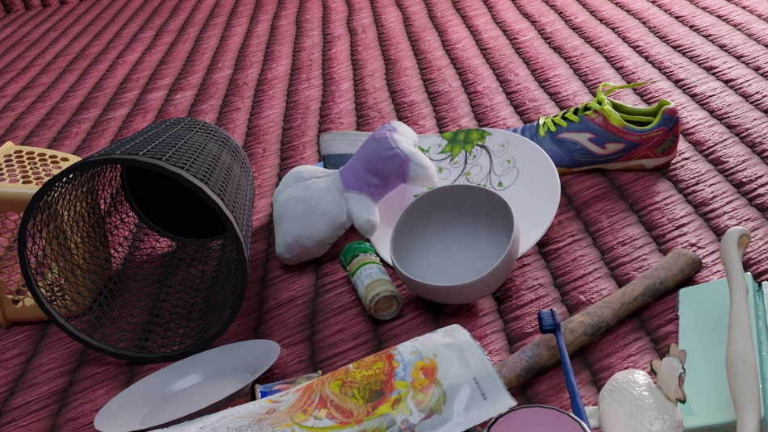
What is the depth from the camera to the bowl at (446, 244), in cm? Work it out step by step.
Opposite edges: (389, 244), (519, 244)
Physical span parallel to the image plane ≈ 13.6 cm
Span in pixels = 519 - 389 = 130 px
Focal length ≈ 740 px
Distance = focal length · physical span / span in pixels = 740 · 13.6 / 130 = 77.4 cm
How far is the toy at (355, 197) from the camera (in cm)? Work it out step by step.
Opposite edges: (274, 246), (435, 167)
Physical span parallel to the image plane ≈ 21.0 cm
Span in pixels = √((435 - 274)² + (246 - 167)²) = 179 px
Distance = focal length · physical span / span in pixels = 740 · 21.0 / 179 = 86.8 cm
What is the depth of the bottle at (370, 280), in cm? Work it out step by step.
Opposite edges: (350, 243), (392, 318)
Physical span parallel to the image plane ≈ 9.2 cm
Span in pixels = √((392 - 350)² + (318 - 243)²) = 86 px
Distance = focal length · physical span / span in pixels = 740 · 9.2 / 86 = 79.2 cm
